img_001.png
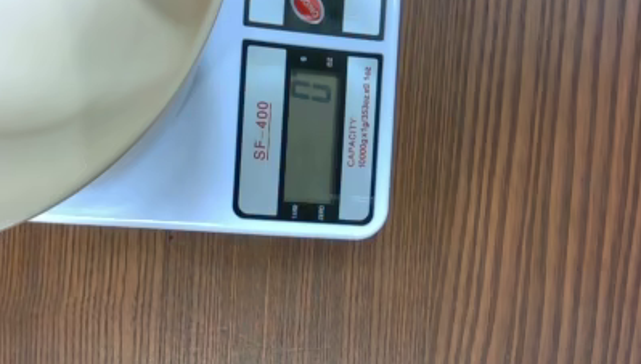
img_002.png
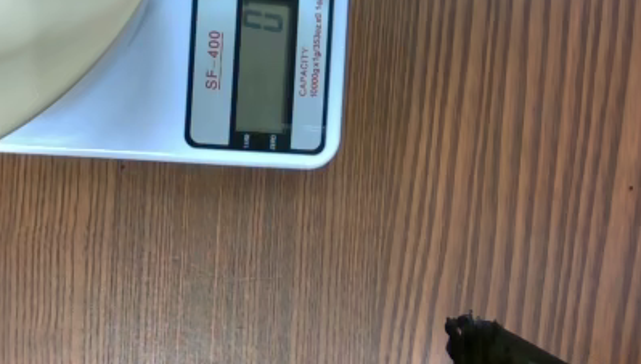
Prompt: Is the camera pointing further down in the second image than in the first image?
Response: Yes.

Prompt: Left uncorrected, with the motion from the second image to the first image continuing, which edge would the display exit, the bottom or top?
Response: Bottom.

